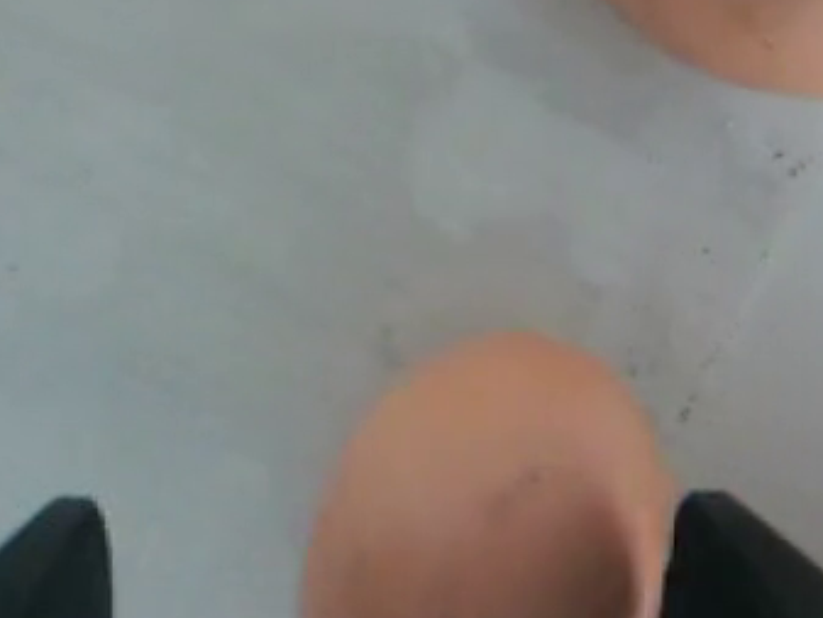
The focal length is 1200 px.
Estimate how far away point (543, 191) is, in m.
0.159
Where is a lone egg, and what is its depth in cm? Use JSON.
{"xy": [472, 567], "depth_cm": 11.5}
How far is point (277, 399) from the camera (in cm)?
16.1
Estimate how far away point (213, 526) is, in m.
0.162
